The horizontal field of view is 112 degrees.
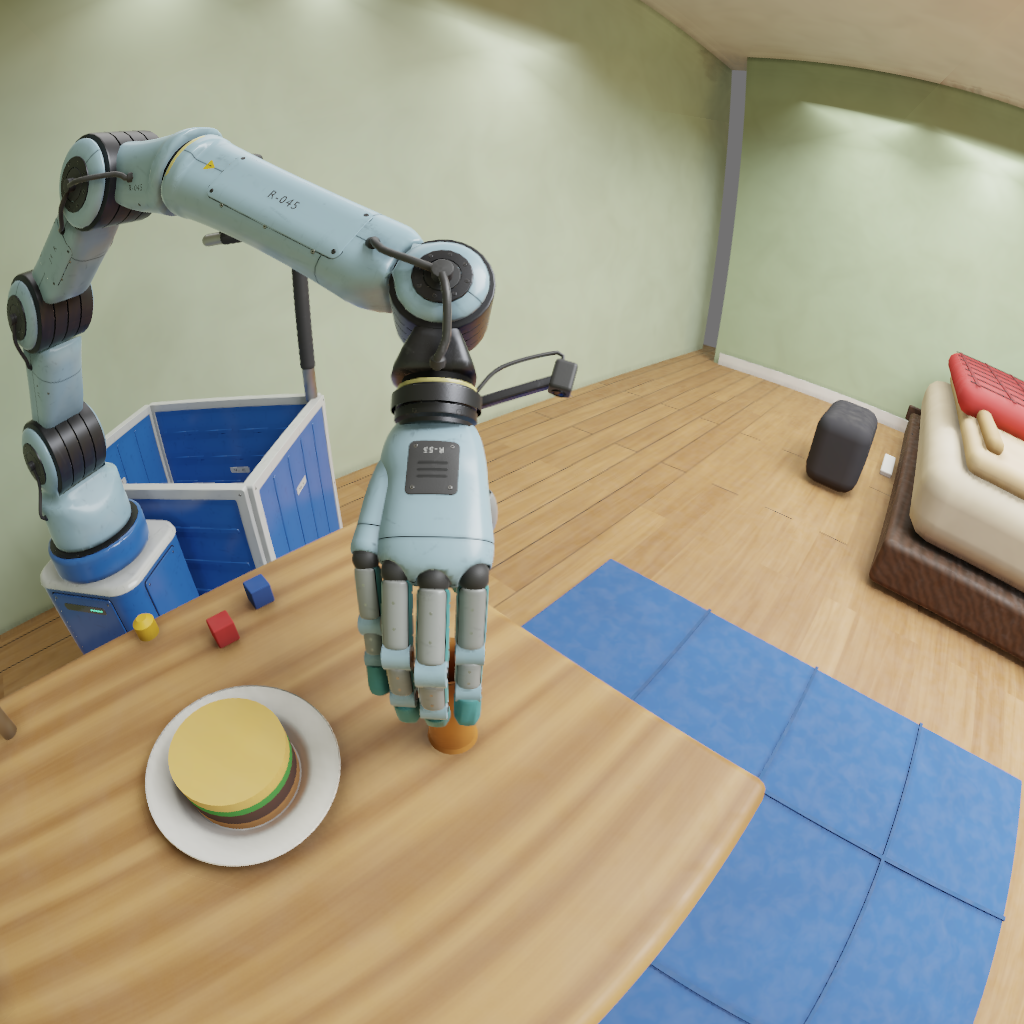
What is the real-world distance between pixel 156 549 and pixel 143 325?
107.9 centimetres

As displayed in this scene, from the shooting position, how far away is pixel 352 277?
0.345m

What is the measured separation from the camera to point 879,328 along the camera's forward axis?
10.095 feet

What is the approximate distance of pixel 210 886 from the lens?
0.276 meters

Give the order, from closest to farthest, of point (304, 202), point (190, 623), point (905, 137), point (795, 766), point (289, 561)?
point (304, 202)
point (190, 623)
point (289, 561)
point (795, 766)
point (905, 137)

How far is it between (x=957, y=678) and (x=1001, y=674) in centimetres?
26.9

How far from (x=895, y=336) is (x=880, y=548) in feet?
8.092

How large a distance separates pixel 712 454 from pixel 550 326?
3.828ft

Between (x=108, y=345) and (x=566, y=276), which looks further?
(x=566, y=276)

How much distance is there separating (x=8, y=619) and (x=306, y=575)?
174.7 centimetres

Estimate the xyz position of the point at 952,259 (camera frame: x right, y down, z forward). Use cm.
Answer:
(311.1, -178.3, 244.7)

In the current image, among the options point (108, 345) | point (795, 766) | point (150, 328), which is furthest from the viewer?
point (150, 328)

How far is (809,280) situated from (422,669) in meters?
4.274

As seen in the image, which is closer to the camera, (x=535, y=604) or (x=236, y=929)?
(x=236, y=929)

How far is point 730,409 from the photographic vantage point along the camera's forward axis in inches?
126.37

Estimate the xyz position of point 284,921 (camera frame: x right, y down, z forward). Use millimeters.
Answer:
(-162, 291, 266)

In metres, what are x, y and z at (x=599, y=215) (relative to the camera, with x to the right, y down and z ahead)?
(0.527, -1.787, 2.772)

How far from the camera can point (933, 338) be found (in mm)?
2793

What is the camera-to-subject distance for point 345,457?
2.224 m

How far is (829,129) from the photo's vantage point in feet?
8.647

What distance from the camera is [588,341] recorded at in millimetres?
3212

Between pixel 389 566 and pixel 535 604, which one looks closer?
pixel 389 566

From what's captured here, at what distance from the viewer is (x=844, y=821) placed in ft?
3.041
